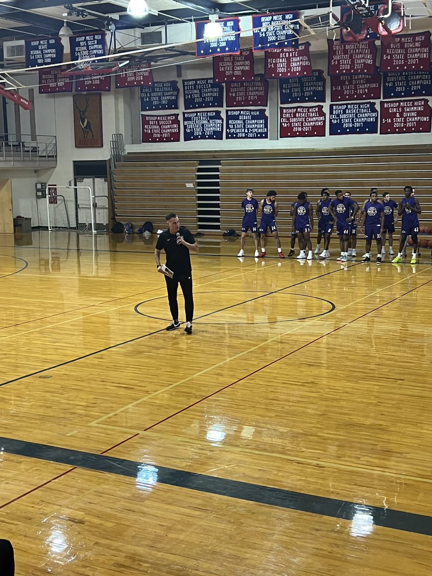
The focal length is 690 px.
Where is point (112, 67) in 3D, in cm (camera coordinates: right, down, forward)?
(-310, -658, 2058)

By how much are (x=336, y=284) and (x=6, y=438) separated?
8.69 metres

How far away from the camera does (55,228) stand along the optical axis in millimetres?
27547

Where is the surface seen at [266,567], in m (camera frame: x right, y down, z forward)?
(0.26, 1.44, 3.54)

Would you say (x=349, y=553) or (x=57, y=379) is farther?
(x=57, y=379)

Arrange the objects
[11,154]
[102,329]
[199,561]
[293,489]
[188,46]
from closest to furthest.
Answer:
[199,561] < [293,489] < [102,329] < [188,46] < [11,154]

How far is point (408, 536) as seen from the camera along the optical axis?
12.6ft

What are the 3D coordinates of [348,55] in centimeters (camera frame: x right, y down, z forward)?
(382, -671, 1992)

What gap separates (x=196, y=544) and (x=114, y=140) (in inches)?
926

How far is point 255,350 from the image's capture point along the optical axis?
8.27 metres

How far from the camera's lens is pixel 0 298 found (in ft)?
39.2

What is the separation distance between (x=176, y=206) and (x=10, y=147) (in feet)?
23.0

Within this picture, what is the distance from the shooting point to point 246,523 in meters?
4.01

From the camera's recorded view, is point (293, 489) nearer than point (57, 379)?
Yes

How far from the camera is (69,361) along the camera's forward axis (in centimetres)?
782

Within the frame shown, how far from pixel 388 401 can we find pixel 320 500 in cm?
215

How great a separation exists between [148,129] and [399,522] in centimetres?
2326

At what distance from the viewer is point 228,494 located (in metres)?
4.42

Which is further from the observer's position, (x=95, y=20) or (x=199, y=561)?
(x=95, y=20)

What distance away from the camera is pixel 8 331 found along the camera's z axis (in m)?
9.33

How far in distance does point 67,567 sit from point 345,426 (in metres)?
2.77

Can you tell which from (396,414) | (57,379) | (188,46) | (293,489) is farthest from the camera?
(188,46)

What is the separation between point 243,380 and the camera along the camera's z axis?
6.99 meters
